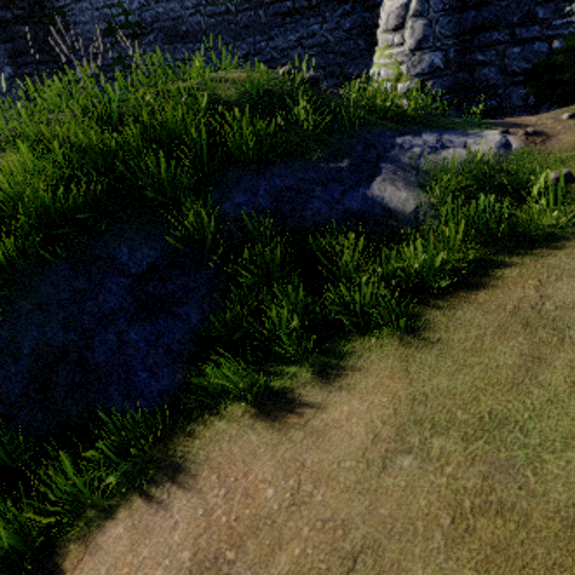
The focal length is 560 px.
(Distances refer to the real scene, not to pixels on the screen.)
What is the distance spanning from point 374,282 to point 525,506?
12.5ft

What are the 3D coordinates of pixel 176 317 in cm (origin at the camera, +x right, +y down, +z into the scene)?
(-144, 41, 751)

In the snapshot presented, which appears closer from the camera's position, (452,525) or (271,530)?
(452,525)

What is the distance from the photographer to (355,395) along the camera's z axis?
6.12 meters

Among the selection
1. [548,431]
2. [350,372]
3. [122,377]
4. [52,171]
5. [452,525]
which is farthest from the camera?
[52,171]

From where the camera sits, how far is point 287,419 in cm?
616

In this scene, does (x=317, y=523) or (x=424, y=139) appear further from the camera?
(x=424, y=139)

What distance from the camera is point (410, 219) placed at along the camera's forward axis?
8.28 m

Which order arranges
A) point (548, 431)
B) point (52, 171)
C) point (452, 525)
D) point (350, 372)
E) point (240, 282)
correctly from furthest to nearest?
point (52, 171) → point (240, 282) → point (350, 372) → point (548, 431) → point (452, 525)

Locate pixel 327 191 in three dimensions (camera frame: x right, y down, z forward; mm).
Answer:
(641, -1427, 8489)

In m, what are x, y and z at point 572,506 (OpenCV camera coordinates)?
(2.29, 1.76, 4.20)

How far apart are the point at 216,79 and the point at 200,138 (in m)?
2.12

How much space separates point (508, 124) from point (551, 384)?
6.55 metres

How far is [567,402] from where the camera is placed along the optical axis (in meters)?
5.04

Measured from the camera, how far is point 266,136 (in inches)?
362

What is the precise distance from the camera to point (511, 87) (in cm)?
1335

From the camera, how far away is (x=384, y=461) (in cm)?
521

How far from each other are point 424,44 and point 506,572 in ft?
41.4

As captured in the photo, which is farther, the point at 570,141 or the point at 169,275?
the point at 570,141

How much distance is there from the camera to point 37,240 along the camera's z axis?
7486 mm

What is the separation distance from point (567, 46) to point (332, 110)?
672 centimetres

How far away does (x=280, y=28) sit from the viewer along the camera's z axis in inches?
811

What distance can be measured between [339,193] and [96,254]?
3584mm
